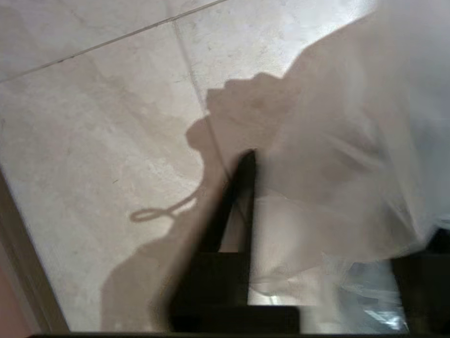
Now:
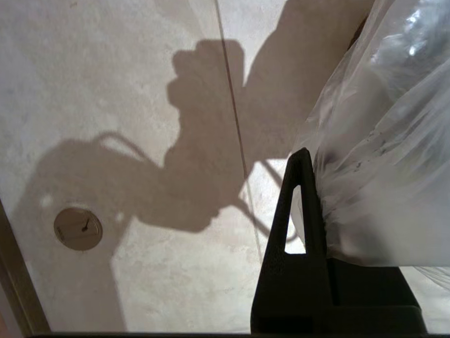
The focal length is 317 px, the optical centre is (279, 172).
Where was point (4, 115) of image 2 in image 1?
[71, 271]
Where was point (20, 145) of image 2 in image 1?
[85, 292]
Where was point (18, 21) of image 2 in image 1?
[77, 200]
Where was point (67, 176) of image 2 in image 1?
[123, 311]
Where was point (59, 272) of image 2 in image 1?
out of view
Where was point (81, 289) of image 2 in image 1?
out of view
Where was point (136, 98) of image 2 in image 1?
[169, 240]
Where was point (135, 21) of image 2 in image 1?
[160, 183]
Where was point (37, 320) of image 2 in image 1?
out of view
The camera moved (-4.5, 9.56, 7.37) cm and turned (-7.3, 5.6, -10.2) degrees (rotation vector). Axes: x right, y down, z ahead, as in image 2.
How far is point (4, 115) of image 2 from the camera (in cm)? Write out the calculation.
Match in image 1: (71, 271)
Lens distortion: small
Corrected for the turn = (71, 271) rotated by (7.3, -5.6, 10.2) degrees = (18, 191)
Disparity in y = 191 − 115 = 76 px
Pixels from centre = 191 − 172 = 19 px
Depth = (focal length × move down − pixels from centre × move ahead) ÷ disparity = (317 × 9.56 − 19 × 7.37) ÷ 76 = (3030.52 − 140.03) ÷ 76 = 2890.49 ÷ 76 = 38.0 cm
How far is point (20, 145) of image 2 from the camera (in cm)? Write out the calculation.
Match in image 1: (85, 292)
Lens distortion: small
Corrected for the turn = (85, 292) rotated by (7.3, -5.6, 10.2) degrees = (31, 215)
Disparity in y = 215 − 145 = 70 px
Pixels from centre = 215 − 172 = 43 px
Depth = (focal length × move down − pixels from centre × move ahead) ÷ disparity = (317 × 9.56 − 43 × 7.37) ÷ 70 = (3030.52 − 316.91) ÷ 70 = 2713.61 ÷ 70 = 38.8 cm
